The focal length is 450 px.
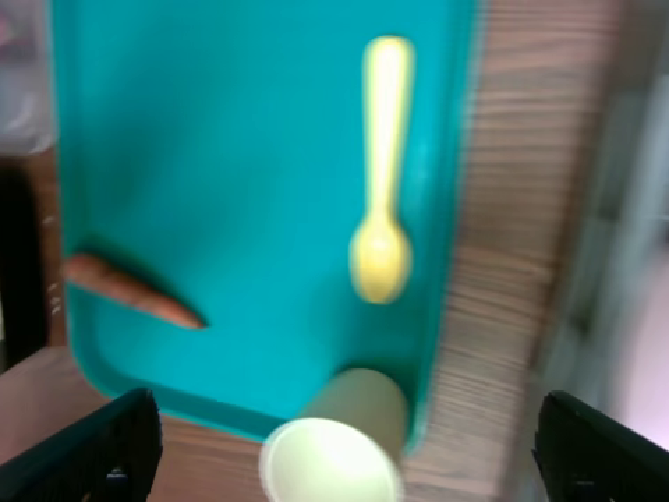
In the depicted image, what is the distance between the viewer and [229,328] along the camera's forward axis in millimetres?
349

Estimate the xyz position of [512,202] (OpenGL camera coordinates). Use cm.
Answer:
(10.5, 2.8, -26.4)

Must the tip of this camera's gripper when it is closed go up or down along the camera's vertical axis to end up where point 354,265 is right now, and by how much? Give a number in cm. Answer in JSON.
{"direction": "up", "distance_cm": 2.5}

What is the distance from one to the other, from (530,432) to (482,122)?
19.5cm

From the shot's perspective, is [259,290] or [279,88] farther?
[259,290]

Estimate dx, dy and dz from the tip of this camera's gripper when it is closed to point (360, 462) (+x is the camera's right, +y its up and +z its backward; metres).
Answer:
(0.012, -0.080, -0.150)

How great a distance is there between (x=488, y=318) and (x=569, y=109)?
131 mm

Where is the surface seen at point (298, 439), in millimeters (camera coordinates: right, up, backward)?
(-19, -104, -249)

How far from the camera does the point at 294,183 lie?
0.306 metres

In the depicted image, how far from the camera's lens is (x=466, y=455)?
30.6cm

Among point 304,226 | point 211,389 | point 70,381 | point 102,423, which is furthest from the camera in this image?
point 70,381

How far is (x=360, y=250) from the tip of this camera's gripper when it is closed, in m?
0.197

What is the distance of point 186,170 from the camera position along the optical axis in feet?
1.094

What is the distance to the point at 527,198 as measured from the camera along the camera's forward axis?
10.24 inches

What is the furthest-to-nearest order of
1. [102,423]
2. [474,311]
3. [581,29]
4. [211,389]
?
[211,389] > [474,311] > [581,29] > [102,423]

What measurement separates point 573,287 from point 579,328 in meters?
0.026

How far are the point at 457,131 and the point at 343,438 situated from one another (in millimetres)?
180

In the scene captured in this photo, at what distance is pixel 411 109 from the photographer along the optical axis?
0.883 feet

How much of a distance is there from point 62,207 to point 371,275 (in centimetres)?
25.8

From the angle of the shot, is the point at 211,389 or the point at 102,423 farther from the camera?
the point at 211,389

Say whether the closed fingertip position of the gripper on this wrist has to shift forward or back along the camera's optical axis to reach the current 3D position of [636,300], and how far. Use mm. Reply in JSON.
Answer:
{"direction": "forward", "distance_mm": 62}

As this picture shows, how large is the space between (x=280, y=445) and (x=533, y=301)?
0.557 ft

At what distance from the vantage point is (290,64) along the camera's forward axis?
29.0 centimetres

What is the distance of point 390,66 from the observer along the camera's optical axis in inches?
10.24

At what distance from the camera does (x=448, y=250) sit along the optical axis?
282 millimetres

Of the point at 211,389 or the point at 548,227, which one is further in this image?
the point at 211,389

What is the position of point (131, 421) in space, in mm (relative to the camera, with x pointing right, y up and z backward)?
(-37, -31, -84)
